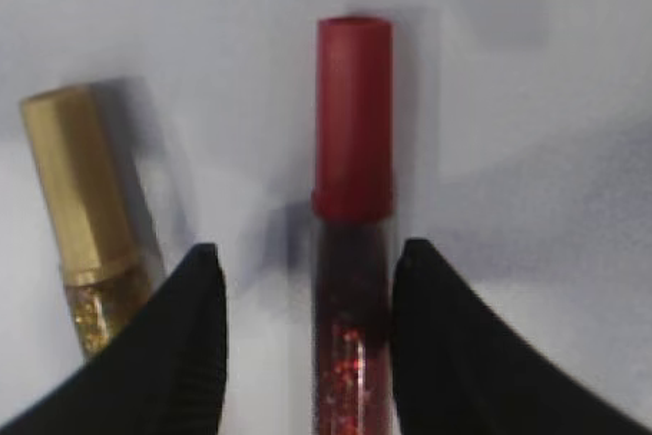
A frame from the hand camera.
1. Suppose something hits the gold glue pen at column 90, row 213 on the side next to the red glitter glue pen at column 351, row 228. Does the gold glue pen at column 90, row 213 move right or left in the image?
Left
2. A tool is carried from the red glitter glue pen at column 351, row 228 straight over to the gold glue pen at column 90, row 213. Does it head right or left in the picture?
Left
